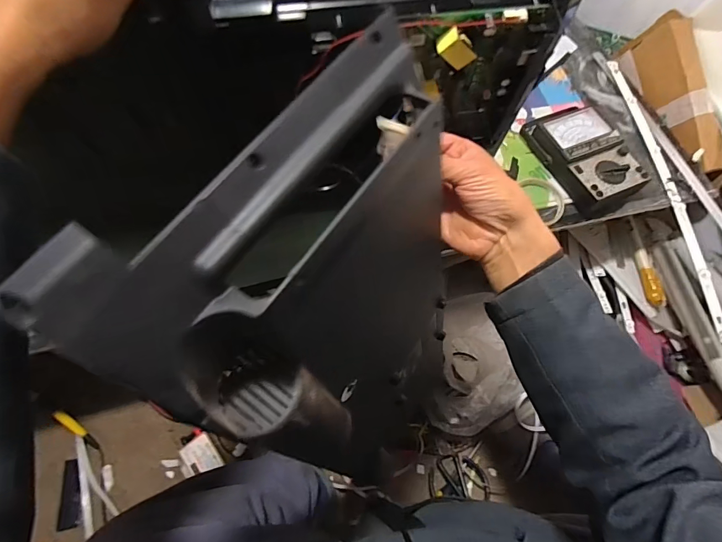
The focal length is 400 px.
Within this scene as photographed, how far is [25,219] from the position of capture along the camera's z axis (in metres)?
0.190

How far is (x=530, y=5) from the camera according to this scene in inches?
11.90

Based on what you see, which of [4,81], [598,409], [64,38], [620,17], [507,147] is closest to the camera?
[4,81]

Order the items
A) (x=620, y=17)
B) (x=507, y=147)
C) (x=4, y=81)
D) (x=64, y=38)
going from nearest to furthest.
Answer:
(x=4, y=81), (x=64, y=38), (x=507, y=147), (x=620, y=17)

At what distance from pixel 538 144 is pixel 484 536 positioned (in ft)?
1.878

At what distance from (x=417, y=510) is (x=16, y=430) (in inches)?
16.58

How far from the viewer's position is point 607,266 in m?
0.781

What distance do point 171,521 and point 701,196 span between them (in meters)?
0.857

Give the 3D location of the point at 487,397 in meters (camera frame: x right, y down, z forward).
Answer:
(0.207, 0.207, 0.654)

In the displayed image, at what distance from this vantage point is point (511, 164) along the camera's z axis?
0.673 meters

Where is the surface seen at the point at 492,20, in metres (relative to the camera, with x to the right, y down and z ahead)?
(0.097, -0.184, 0.294)

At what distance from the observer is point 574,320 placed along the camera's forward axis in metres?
0.322

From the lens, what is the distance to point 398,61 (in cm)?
22.2

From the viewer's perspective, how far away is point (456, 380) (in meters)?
0.702

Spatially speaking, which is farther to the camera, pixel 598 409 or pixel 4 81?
pixel 598 409

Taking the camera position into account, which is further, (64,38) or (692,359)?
(692,359)

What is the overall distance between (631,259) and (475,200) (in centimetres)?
62.4

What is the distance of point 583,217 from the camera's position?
634 millimetres

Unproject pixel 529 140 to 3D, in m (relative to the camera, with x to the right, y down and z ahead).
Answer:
(0.287, -0.221, 0.678)

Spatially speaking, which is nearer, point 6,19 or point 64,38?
point 6,19

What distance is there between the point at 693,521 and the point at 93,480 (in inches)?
34.78

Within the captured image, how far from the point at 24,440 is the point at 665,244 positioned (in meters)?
0.944

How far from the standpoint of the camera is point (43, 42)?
0.191m
